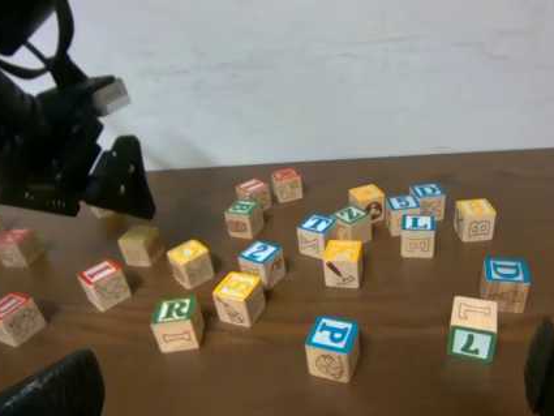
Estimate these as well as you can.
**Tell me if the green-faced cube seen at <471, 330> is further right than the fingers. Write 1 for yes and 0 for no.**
1

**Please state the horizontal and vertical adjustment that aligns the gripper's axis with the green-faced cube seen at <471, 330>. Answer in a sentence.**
It's 0.106 m to the right and 0.106 m down in the gripper's frame.

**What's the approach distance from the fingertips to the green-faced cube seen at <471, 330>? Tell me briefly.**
Roughly 0.160 m.

